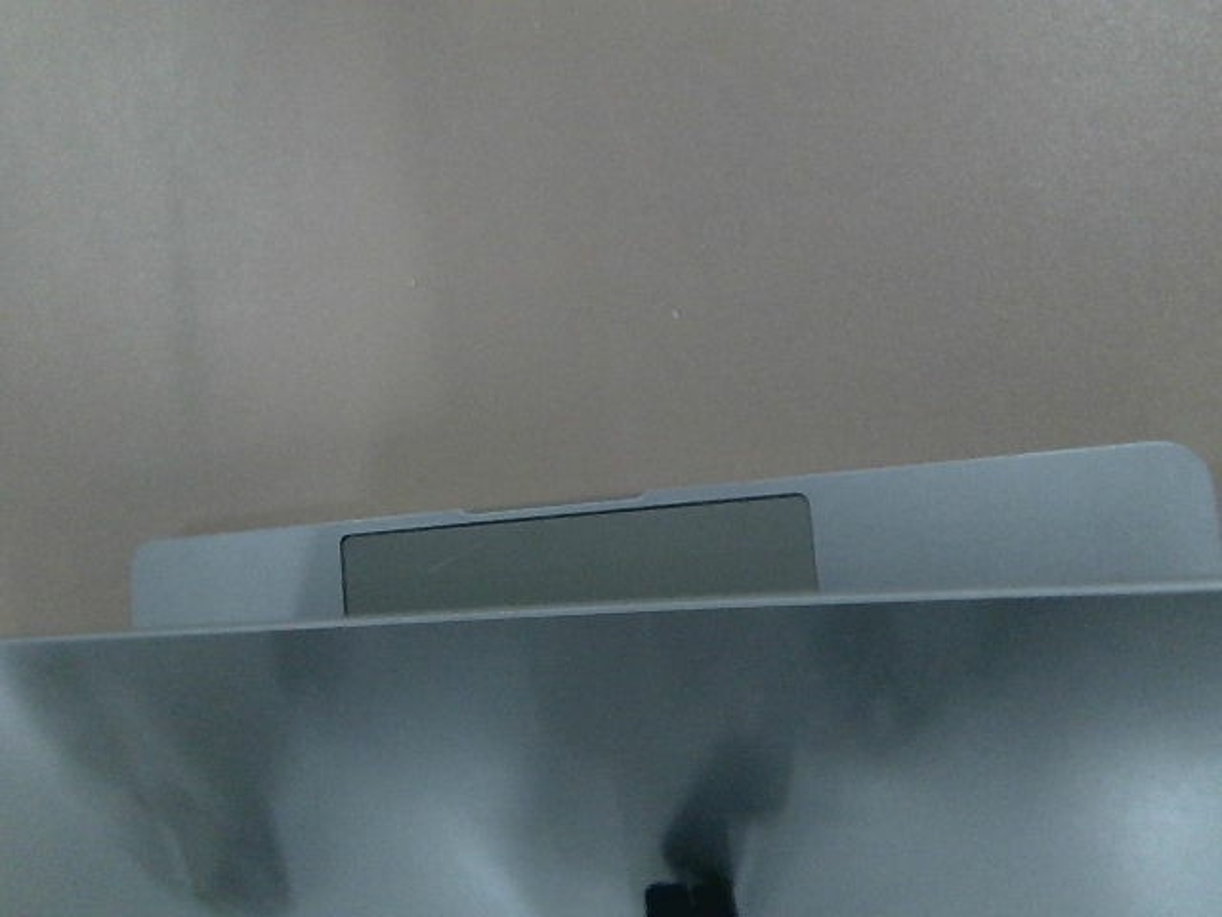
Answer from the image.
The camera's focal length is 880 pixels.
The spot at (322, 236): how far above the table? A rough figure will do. It's 0 cm up.
